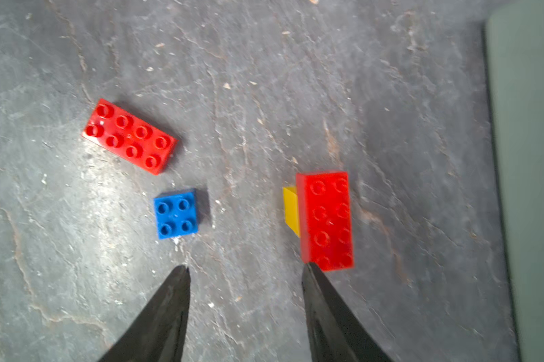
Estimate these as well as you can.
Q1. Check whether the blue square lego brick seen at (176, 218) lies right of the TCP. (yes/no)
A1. no

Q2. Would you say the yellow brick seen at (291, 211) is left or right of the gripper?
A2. right

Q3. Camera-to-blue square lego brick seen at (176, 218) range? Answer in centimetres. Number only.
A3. 18.3

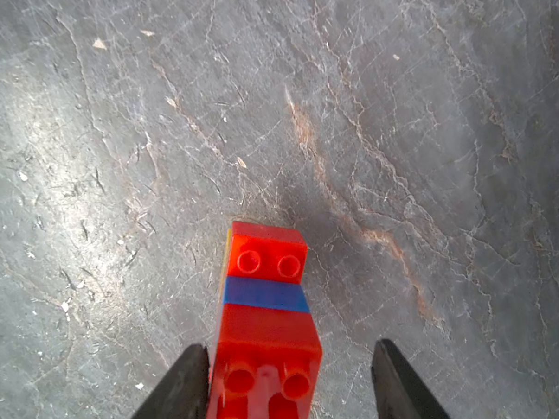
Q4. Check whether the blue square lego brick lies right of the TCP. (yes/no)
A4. no

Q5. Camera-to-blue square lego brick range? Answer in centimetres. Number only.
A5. 11.2

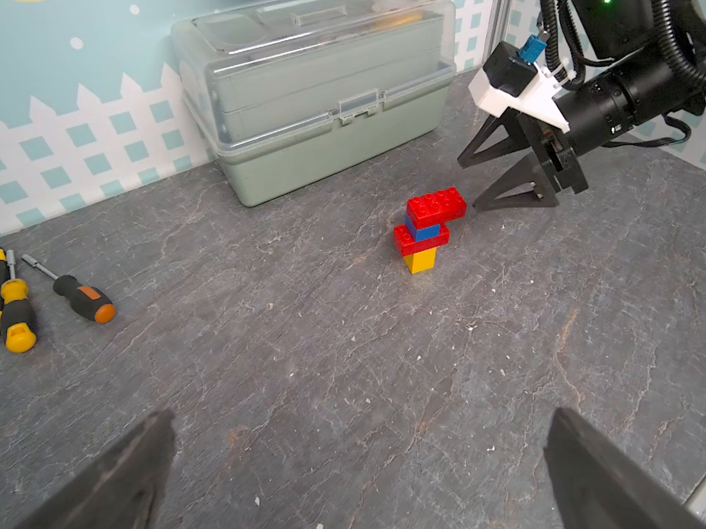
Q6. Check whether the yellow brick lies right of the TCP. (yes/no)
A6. yes

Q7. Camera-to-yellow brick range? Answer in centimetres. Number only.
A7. 47.2

